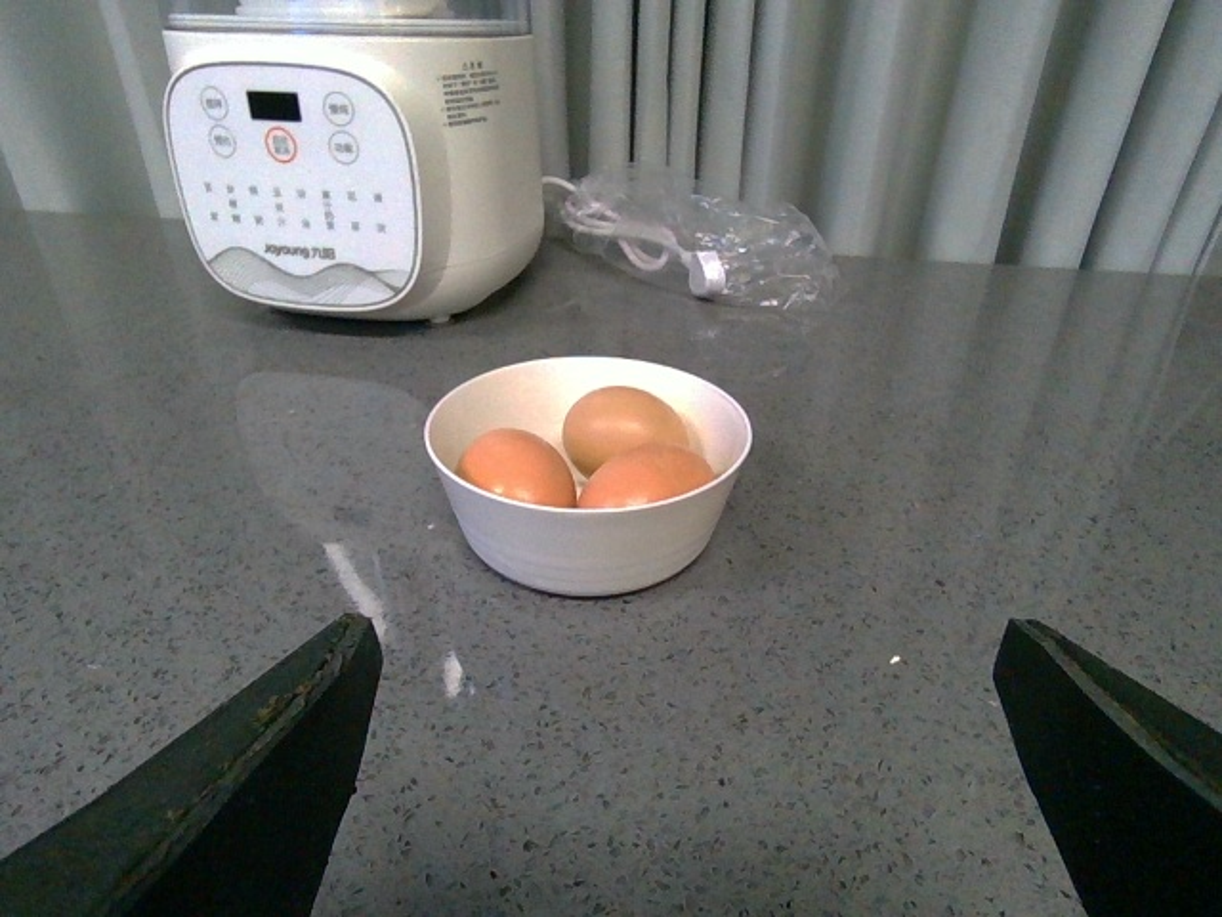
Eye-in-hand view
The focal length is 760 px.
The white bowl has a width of 9.7 centimetres.
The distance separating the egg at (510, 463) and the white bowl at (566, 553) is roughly 4.1 centimetres.
